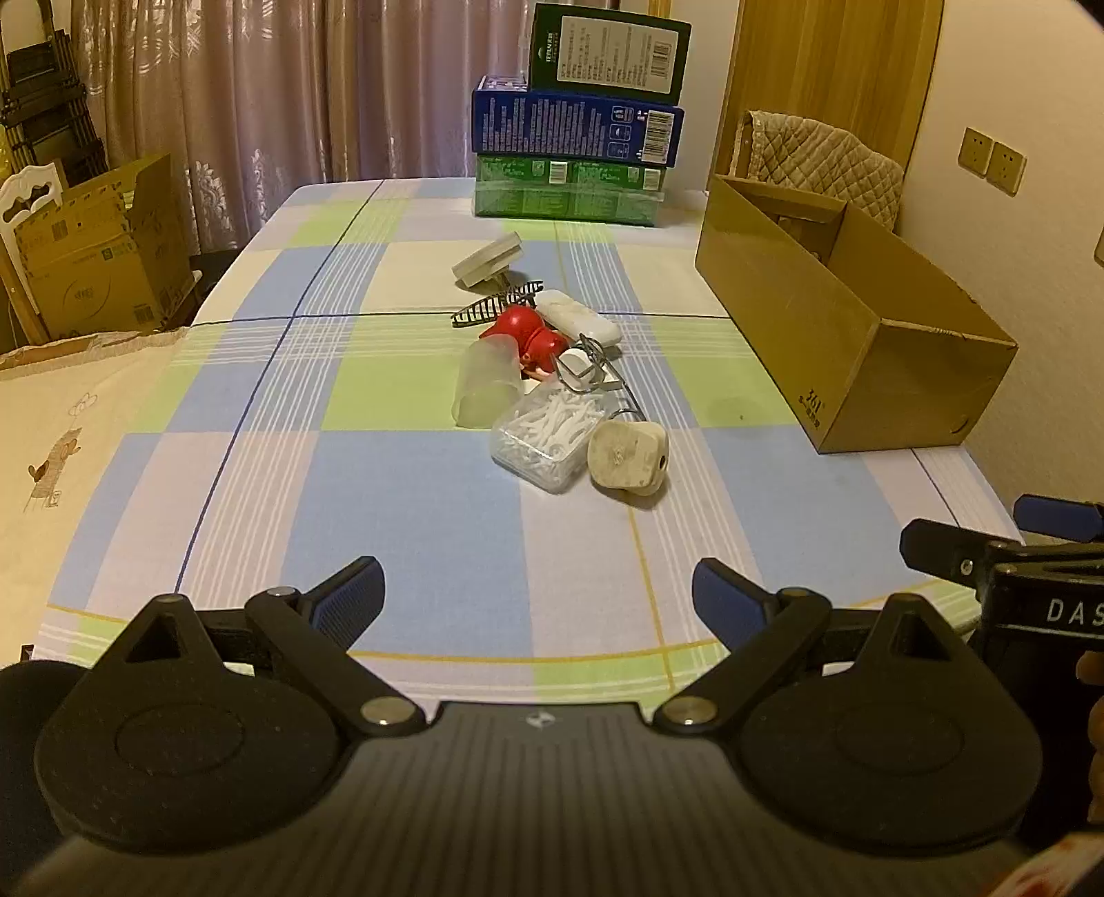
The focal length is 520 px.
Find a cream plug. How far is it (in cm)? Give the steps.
Pixel: (626, 457)
Opposite edges: (619, 491), (636, 419)
Span in the image = sqrt((636 - 619)^2 + (491 - 419)^2) = 74 px
Actual span: about 4.7 cm
Distance from the camera = focal length * actual span / span in the image = 520 * 4.7 / 74 = 33.0 cm
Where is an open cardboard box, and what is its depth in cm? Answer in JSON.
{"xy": [849, 325], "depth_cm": 32.7}
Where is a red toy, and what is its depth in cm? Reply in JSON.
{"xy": [528, 335], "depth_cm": 41.8}
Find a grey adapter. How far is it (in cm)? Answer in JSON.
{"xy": [488, 261], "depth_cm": 48.9}
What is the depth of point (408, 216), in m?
0.67
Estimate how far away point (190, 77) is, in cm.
105.6
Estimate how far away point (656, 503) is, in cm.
34.0
